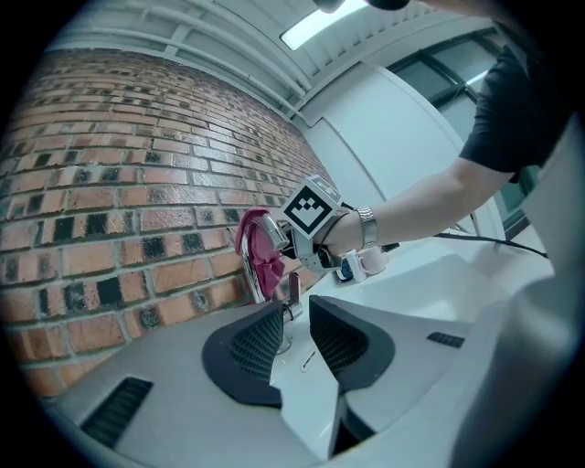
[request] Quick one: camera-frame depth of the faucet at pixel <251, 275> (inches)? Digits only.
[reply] 9.9
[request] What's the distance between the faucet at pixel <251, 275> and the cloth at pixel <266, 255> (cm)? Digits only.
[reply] 5.0
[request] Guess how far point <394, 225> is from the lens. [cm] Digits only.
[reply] 19.1
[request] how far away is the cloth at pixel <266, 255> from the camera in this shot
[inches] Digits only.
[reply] 9.9
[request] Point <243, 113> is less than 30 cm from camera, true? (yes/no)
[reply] No
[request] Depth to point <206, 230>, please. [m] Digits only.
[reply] 0.291
